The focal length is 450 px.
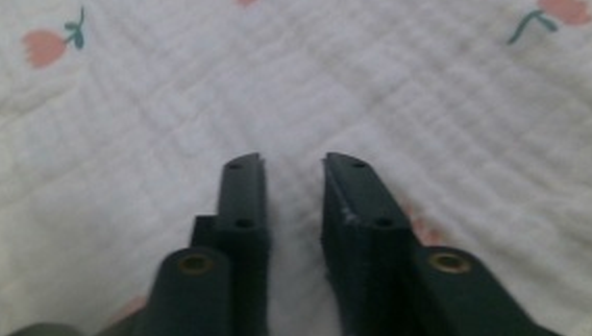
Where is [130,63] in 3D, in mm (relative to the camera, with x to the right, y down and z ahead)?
(-53, -34, 141)

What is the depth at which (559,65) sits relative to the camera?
0.416ft

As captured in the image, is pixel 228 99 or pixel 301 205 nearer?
pixel 301 205

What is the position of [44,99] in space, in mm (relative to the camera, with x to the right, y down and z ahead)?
(-80, -22, 137)

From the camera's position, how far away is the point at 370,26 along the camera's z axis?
138 mm

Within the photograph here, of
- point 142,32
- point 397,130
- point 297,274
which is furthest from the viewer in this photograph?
point 142,32

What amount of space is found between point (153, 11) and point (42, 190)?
0.070m

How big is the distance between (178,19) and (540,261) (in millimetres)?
124

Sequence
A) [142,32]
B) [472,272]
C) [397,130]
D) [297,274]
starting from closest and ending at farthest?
[472,272] < [297,274] < [397,130] < [142,32]

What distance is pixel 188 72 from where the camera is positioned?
0.137 meters

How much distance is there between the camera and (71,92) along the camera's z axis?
5.41 inches

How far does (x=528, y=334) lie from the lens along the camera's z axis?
2.21 inches

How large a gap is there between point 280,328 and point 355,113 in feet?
0.196

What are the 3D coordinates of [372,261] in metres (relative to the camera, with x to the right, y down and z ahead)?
(0.012, 0.015, 0.074)

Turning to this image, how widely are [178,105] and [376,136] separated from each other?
5.8cm

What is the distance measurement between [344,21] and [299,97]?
0.097 ft

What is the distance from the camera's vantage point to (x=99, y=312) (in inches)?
3.69

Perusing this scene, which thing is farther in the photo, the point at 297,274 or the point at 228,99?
the point at 228,99

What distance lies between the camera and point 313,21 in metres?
0.141

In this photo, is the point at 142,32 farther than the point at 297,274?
Yes

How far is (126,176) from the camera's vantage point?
12.4 centimetres

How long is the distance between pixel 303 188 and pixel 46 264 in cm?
6.7

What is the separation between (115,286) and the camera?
96 millimetres
